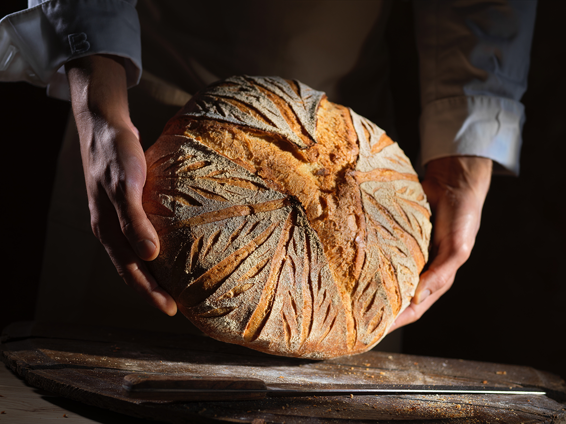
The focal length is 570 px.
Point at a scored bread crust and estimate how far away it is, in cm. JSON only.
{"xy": [283, 218], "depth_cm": 46.4}
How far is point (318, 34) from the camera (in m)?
0.627
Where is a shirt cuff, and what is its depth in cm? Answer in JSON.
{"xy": [473, 129], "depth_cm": 62.0}
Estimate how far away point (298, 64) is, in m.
0.639
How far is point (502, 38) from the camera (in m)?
0.632
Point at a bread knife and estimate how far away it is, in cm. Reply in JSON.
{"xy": [261, 390], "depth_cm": 41.0}
